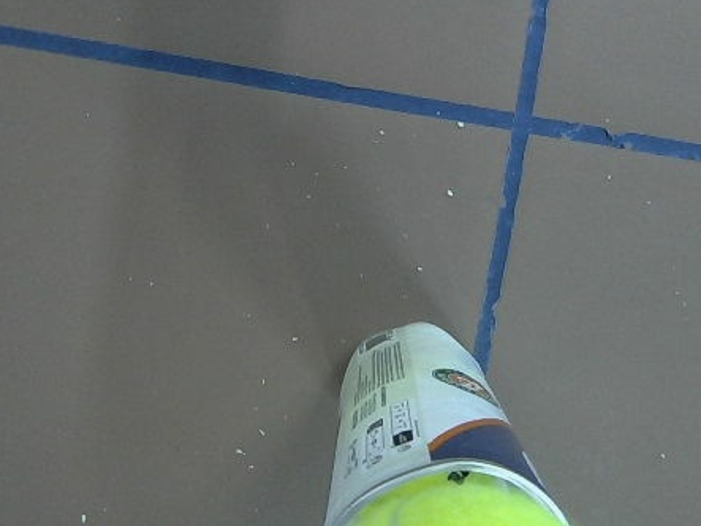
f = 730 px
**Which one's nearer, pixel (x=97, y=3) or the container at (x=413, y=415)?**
Depth-wise, of pixel (x=97, y=3) and the container at (x=413, y=415), the nearer is the container at (x=413, y=415).

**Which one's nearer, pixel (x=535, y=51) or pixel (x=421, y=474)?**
Depth-wise, of pixel (x=535, y=51) and pixel (x=421, y=474), the nearer is pixel (x=421, y=474).

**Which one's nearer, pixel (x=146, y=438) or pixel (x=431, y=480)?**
Depth-wise, of pixel (x=146, y=438) and pixel (x=431, y=480), the nearer is pixel (x=431, y=480).

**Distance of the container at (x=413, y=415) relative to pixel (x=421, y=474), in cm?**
The direct distance between pixel (x=421, y=474) and the container at (x=413, y=415) works out to 4.1 cm.

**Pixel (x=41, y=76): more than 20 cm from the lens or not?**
Yep

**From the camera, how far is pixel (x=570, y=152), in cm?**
Along the camera's viewing axis, pixel (x=570, y=152) is 39.4 cm out.

